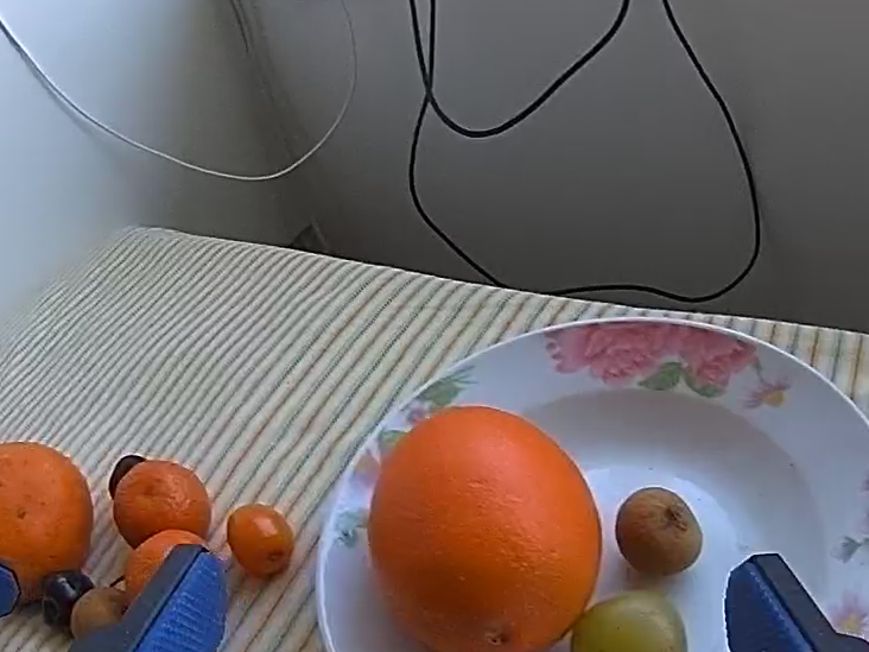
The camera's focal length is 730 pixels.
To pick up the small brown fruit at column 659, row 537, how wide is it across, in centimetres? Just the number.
2.5
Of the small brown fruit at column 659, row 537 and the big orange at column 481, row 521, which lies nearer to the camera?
big orange
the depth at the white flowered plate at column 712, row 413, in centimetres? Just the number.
24.5
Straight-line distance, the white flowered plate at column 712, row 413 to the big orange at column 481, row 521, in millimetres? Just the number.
111
